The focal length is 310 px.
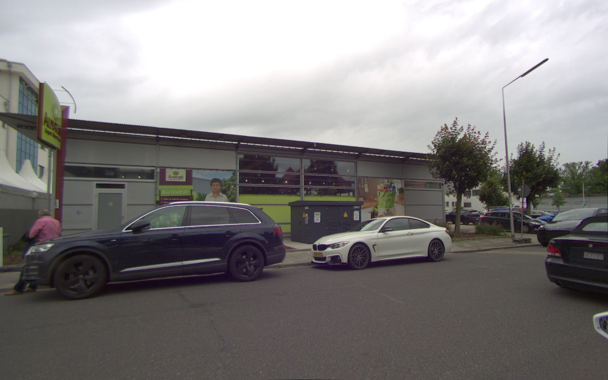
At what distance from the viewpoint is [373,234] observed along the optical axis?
849cm

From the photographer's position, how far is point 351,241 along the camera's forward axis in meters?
8.26

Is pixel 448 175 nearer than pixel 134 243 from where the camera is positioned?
No

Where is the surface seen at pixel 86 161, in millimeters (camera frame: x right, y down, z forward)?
(-9458, -1252, 13423)

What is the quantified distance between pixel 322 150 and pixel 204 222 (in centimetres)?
1266

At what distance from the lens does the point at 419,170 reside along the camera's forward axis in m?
21.9

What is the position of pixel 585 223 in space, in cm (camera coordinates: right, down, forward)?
(419, 45, 467)

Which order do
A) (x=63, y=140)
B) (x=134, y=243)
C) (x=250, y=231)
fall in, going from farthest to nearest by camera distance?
(x=63, y=140) → (x=250, y=231) → (x=134, y=243)

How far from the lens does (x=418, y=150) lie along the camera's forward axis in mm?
20044

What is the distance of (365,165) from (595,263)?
51.6ft

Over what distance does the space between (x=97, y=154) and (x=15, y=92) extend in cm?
2670

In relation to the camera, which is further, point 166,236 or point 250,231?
point 250,231

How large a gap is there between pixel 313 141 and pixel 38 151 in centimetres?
3947

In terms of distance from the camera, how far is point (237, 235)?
675 cm

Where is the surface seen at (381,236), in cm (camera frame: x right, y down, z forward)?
(206, 118, 857)

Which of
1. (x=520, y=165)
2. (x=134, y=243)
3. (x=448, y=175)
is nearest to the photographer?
(x=134, y=243)

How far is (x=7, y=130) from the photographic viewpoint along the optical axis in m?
29.9

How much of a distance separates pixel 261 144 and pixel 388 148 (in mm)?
7749

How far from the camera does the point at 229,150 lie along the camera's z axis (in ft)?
53.0

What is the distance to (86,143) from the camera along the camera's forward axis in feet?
44.2

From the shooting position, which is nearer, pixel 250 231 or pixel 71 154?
pixel 250 231

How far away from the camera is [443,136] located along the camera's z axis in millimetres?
18133

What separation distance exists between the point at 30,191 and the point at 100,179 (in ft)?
32.5
